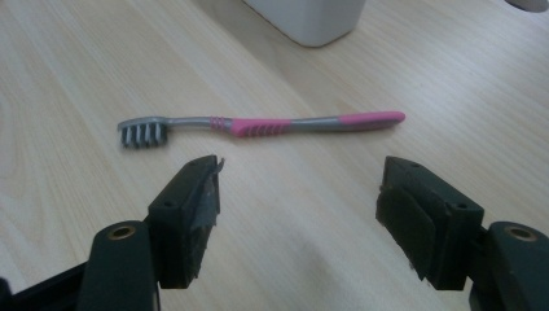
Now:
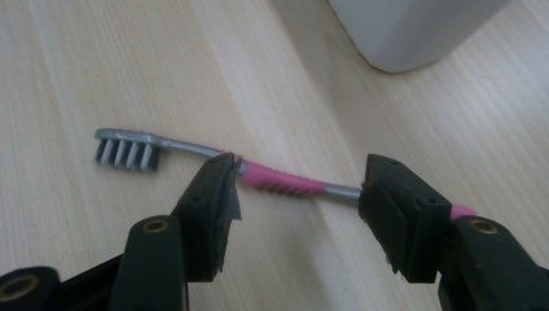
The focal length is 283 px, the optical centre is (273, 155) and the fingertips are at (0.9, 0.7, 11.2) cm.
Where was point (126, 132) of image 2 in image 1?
[139, 120]
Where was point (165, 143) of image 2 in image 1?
[169, 121]
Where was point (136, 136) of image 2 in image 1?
[147, 120]
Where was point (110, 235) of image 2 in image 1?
[143, 193]
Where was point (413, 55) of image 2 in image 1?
[327, 27]
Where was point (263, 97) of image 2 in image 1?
[232, 81]
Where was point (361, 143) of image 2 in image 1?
[311, 94]
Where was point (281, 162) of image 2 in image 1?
[256, 117]
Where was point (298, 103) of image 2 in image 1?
[258, 80]
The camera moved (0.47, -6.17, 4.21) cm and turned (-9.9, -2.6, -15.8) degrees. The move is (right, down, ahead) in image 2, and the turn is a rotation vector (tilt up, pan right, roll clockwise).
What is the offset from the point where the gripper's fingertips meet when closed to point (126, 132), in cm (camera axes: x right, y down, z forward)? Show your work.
Same point in image 1: (139, 120)
Lens distortion: small
With the camera's turn undone = (139, 120) rotated by (9.9, 2.6, 15.8) degrees = (170, 35)
Disparity in y = 35 - 132 = -97 px
Pixels from centre = 35 - 155 = -120 px
Depth = (focal length * move down - pixels from centre * move ahead) / disparity = (283 * (-6.17) - (-120) * 4.21) / (-97) = (-1746.11 - (-505.2)) / (-97) = -1240.91 / (-97) = 12.8 cm
Right of the camera = (x - centre x) * depth / focal length = (126 - 273) * 12.8 / 283 = -6.6 cm
Down from the camera = (y - centre y) * depth / focal length = (132 - 155) * 12.8 / 283 = -1.0 cm
Offset = (right, down, depth) - fingertips = (-6.6, -1.0, 12.8) - (0.9, 0.7, 11.2) = (-7.5, -1.7, 1.6) cm
Is that point where the fingertips would close? no
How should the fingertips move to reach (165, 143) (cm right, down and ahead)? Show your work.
Same point in image 1: (169, 121)
Lens distortion: small
With the camera's turn undone = (169, 121) rotated by (9.9, 2.6, 15.8) degrees = (199, 45)
Disparity in y = 45 - 143 = -98 px
Pixels from centre = 45 - 155 = -110 px
Depth = (focal length * move down - pixels from centre * move ahead) / disparity = (283 * (-6.17) - (-110) * 4.21) / (-98) = (-1746.11 - (-463.1)) / (-98) = -1283.01 / (-98) = 13.1 cm
Right of the camera = (x - centre x) * depth / focal length = (165 - 273) * 13.1 / 283 = -5.0 cm
Down from the camera = (y - centre y) * depth / focal length = (143 - 155) * 13.1 / 283 = -0.6 cm
Offset = (right, down, depth) - fingertips = (-5.0, -0.6, 13.1) - (0.9, 0.7, 11.2) = (-5.9, -1.3, 1.9) cm
Is that point where the fingertips would close? no
